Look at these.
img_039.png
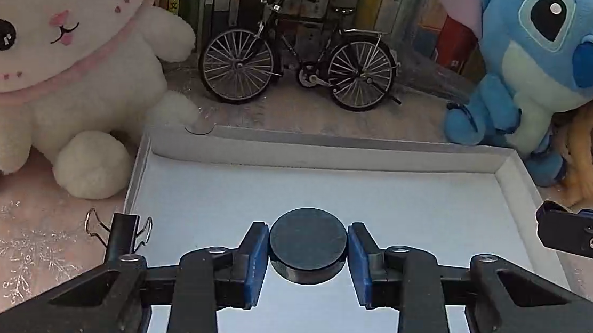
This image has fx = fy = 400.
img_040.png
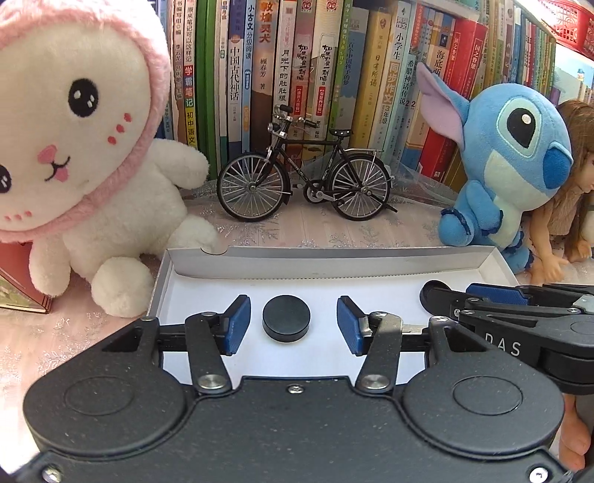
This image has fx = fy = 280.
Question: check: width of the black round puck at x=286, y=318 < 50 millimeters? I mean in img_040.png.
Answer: Yes.

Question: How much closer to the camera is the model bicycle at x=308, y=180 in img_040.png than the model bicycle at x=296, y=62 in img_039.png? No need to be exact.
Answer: 80 millimeters.

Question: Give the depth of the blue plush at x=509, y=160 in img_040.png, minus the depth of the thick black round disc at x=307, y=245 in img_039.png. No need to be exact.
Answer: 51 millimeters.

